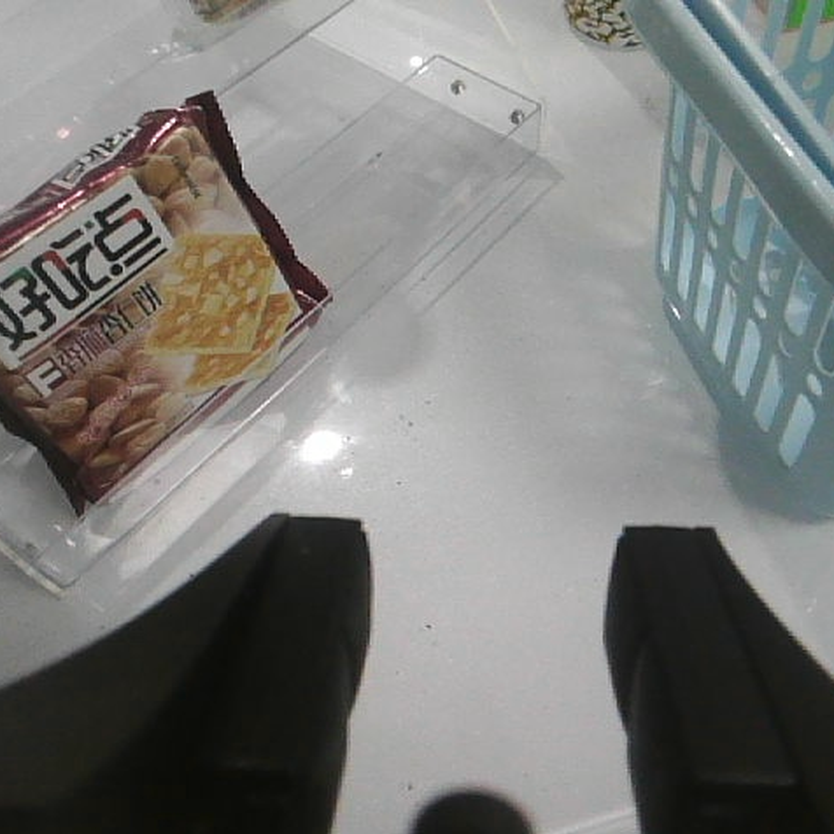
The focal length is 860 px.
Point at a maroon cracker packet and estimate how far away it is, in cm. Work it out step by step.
Pixel: (141, 288)
Edges: (45, 184), (205, 414)
Span in the image = √((205 - 45)² + (414 - 184)²) = 280 px
True span ≈ 11.5 cm
Distance = focal length × true span / span in the image = 860 × 11.5 / 280 = 35.3 cm
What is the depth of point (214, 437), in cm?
40.5
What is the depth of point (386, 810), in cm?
31.9
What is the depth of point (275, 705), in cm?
8.0
